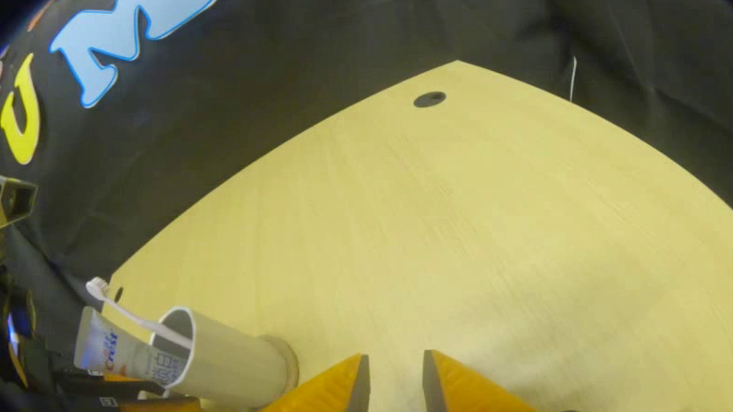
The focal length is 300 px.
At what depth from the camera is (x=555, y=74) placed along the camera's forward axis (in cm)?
50.7

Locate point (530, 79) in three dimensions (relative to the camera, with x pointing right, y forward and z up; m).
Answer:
(0.354, 0.536, 0.331)

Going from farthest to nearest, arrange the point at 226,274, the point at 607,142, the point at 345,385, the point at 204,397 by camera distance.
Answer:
the point at 226,274 → the point at 607,142 → the point at 204,397 → the point at 345,385

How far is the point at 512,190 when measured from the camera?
251mm

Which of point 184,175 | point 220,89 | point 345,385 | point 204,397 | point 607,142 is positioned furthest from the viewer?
point 184,175

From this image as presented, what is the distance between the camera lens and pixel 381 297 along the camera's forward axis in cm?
23.4

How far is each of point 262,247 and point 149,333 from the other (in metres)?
0.300

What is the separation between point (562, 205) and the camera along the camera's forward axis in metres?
0.213

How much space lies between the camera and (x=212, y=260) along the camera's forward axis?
1.348ft

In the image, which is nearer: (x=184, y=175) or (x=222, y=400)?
(x=222, y=400)

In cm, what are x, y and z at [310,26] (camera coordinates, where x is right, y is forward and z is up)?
(-10.9, 44.1, 37.3)

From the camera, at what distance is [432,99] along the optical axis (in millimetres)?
458

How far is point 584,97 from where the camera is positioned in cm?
48.5

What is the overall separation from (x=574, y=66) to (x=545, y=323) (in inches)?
24.76

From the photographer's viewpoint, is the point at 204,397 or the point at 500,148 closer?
the point at 204,397

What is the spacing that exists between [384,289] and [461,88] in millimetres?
399

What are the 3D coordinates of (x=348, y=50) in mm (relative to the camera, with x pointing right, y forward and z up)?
(-39, 495, 338)

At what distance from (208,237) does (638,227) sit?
1.920ft

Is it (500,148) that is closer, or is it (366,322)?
(366,322)

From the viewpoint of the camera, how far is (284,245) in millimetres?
350

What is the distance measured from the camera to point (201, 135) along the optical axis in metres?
0.525

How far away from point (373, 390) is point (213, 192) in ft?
1.953

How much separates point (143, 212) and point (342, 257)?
61.1 cm
